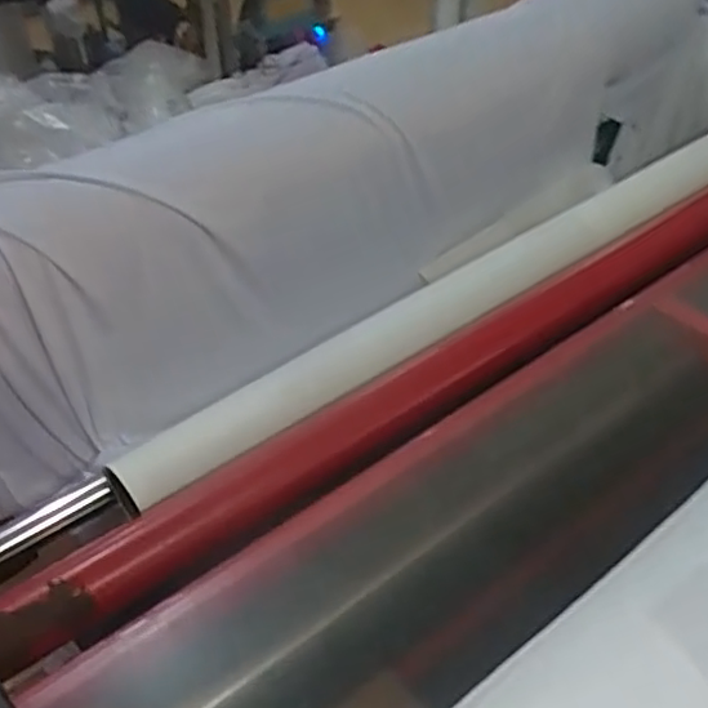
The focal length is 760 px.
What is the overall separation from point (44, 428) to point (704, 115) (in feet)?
6.157

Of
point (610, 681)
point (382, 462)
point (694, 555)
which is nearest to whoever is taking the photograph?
point (610, 681)

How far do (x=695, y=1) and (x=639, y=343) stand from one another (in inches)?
51.53

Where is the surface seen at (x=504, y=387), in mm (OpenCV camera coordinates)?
(188, 43, 963)

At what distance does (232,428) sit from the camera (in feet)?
3.242

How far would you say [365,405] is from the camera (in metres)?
0.940

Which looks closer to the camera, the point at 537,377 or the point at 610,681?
the point at 610,681

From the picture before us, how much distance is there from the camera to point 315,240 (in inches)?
53.33

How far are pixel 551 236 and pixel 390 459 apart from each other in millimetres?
632

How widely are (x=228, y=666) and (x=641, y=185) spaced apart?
110.3 cm

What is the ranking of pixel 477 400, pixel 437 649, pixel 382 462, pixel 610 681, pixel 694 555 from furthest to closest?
1. pixel 437 649
2. pixel 477 400
3. pixel 382 462
4. pixel 694 555
5. pixel 610 681

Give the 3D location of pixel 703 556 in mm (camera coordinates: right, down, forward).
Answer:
(349, 203, 764)

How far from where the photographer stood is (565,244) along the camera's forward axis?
1340 mm

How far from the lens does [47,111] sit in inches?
104.18

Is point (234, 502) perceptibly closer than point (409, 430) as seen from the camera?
Yes

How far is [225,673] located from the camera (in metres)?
0.834

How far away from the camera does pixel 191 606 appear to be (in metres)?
0.719

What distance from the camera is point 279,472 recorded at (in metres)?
0.866

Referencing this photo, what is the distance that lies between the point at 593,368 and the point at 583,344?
0.070 m

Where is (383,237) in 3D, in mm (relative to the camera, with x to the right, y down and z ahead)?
(55, -219, 1484)

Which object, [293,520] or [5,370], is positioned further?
[5,370]

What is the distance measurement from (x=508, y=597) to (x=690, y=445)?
1.469 ft

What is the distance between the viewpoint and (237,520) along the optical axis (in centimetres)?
83.3
